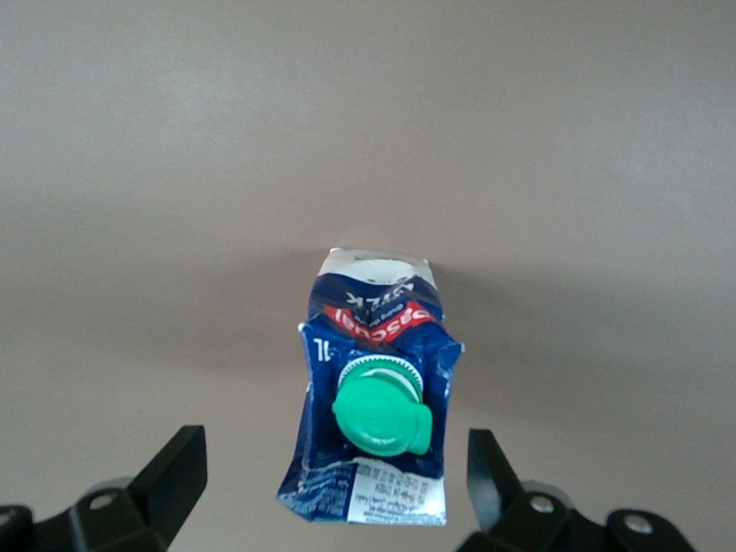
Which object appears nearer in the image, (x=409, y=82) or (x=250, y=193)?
(x=409, y=82)

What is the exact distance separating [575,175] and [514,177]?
44 mm

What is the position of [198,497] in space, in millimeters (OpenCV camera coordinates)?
(-57, 72, 145)

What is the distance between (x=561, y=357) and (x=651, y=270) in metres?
0.094

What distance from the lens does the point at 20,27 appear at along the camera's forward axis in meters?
0.313

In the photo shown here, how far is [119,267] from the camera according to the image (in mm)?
350

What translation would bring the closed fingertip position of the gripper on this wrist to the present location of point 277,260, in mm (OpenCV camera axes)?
(-61, -73, 181)

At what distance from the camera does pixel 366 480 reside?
16.2cm

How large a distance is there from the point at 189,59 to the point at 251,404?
27.0 cm

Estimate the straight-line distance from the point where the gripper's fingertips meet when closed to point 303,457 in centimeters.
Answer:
1.8

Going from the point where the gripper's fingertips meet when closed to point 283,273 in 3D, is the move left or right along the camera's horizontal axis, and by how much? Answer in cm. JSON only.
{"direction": "left", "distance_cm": 5.7}

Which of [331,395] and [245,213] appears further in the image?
[245,213]

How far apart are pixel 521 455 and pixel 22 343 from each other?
0.429 meters

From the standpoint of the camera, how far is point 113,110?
12.74 inches

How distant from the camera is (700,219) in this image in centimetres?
32.8

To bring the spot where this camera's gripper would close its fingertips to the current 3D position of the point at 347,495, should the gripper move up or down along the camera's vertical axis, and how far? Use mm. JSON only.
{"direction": "down", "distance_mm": 19}

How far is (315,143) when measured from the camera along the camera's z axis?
32.5 centimetres

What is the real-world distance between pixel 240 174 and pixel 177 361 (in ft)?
0.536

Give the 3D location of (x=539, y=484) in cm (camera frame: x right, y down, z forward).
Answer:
(14.6, 17.9, 38.2)

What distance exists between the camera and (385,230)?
0.337m

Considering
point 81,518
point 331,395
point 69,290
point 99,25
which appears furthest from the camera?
point 69,290

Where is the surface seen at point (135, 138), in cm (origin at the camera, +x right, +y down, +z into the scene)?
(-17.5, -10.3, 32.8)

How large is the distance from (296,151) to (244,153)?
0.126 ft

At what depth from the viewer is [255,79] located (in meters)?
0.316

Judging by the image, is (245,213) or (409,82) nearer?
(409,82)

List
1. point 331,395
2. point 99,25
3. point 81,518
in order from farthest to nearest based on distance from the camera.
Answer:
point 99,25, point 331,395, point 81,518

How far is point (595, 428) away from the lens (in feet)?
1.208
